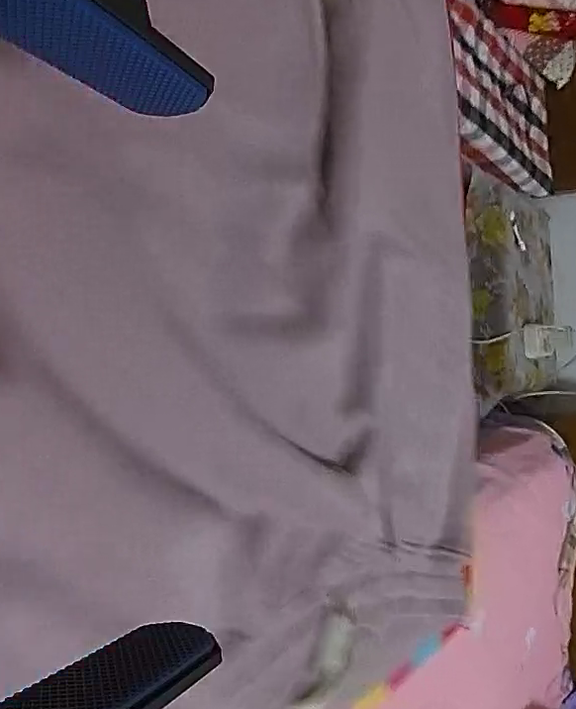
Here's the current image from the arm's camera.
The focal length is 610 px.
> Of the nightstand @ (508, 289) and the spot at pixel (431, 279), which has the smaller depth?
The closer one is the spot at pixel (431, 279).
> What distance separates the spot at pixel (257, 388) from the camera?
Looks like 31.1 cm.
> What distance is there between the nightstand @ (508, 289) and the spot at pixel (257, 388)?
Straight line: 110.4 cm.
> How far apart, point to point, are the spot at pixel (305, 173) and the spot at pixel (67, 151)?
My estimate is 16.3 cm.
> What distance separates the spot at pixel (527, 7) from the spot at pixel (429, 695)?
Best guess: 138.5 cm.
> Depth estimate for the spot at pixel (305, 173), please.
The depth is 35.7 cm.
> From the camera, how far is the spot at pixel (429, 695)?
The spot at pixel (429, 695) sits about 69.3 cm away.
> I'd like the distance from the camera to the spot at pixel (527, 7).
Depth: 116.7 cm.
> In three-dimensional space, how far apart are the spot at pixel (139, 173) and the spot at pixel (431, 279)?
Around 29.1 cm.
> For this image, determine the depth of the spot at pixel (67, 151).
Close to 23.3 cm.
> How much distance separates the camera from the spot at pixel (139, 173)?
It's about 26.2 cm away.
